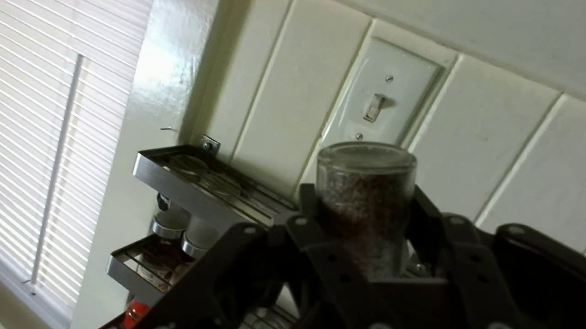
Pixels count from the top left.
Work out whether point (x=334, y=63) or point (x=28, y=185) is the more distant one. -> point (x=28, y=185)
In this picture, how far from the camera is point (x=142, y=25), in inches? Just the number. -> 18.8
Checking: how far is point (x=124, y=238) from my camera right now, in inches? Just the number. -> 17.4
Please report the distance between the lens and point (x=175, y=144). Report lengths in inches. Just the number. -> 15.8
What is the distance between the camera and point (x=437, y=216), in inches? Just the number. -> 5.1
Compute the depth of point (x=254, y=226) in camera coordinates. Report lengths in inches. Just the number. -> 4.7
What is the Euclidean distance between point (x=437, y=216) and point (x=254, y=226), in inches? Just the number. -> 2.8
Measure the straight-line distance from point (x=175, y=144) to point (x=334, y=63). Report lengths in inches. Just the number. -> 8.2
